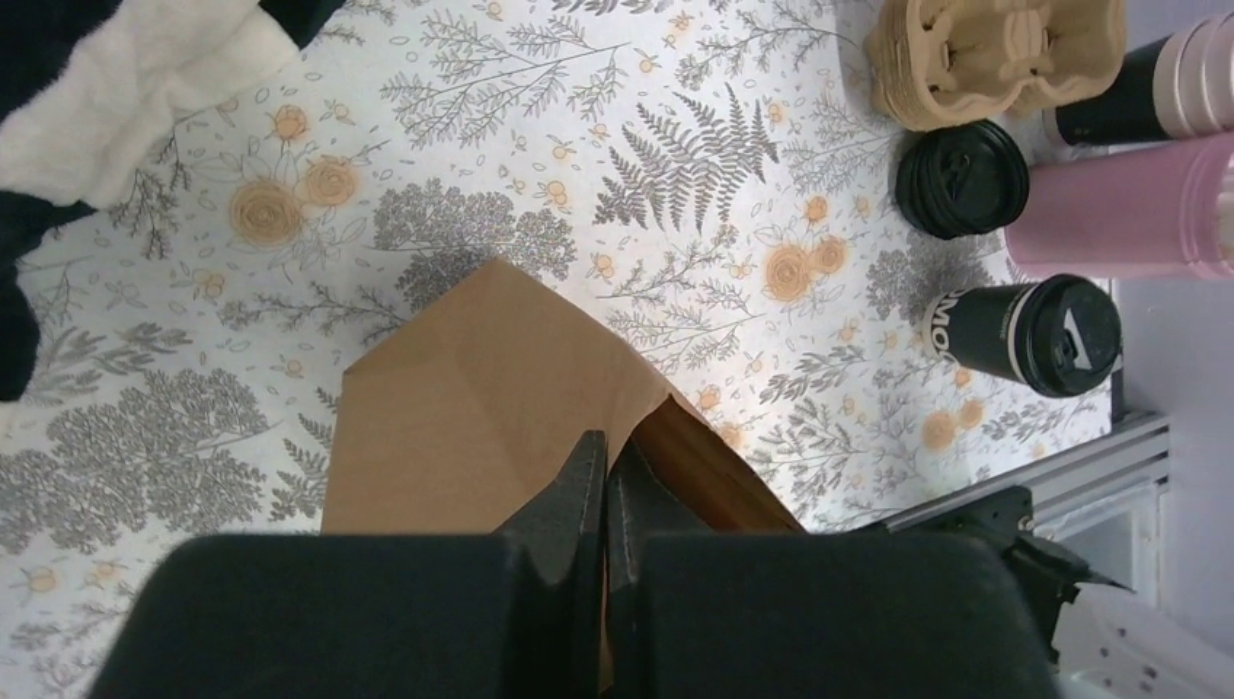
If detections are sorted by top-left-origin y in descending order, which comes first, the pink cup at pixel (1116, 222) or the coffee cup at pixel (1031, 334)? The coffee cup
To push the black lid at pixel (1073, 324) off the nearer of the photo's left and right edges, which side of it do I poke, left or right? Left
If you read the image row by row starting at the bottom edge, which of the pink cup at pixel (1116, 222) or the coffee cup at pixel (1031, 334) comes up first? The coffee cup
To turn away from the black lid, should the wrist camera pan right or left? Left
